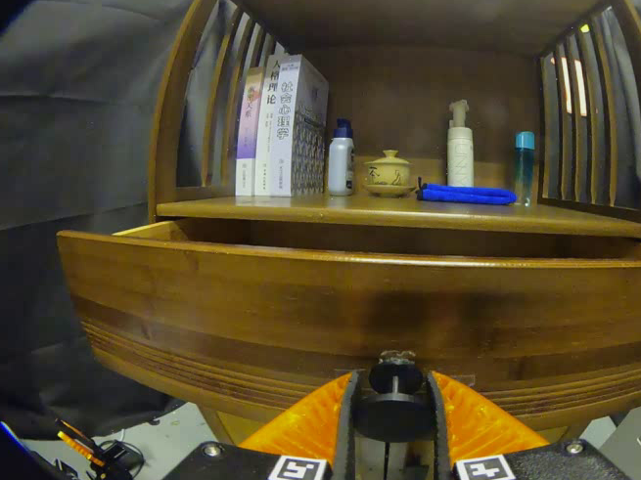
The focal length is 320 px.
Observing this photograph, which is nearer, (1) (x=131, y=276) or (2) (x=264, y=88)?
(1) (x=131, y=276)

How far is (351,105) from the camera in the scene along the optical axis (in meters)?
0.578

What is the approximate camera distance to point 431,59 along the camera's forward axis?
20.17 inches

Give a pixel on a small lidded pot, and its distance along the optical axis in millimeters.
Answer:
(389, 173), 471 millimeters

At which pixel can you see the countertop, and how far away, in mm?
(403, 214), 263 mm

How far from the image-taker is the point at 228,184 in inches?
18.62

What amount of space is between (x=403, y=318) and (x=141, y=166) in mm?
951

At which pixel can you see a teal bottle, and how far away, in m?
[525,165], 0.432 m

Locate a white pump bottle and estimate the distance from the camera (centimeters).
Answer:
[460,149], 46.3 centimeters

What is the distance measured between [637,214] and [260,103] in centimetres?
53.2

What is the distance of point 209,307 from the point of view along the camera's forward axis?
0.173 meters

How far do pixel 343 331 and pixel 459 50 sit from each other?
2.115 feet

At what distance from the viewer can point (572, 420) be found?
0.122 meters

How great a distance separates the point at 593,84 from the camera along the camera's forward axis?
27.1cm

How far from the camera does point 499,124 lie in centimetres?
50.5

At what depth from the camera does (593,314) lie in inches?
4.62

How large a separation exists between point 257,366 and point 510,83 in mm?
665

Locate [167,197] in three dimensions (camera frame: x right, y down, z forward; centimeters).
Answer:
(-18.0, -5.4, 34.0)

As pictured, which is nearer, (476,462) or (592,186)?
(476,462)

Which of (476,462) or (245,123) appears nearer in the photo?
(476,462)

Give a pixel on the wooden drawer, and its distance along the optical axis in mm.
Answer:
(398,309), 144 mm

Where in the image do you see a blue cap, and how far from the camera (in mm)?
(341,159), 484 mm

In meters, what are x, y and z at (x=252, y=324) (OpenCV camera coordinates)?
(-0.038, 0.051, 0.167)
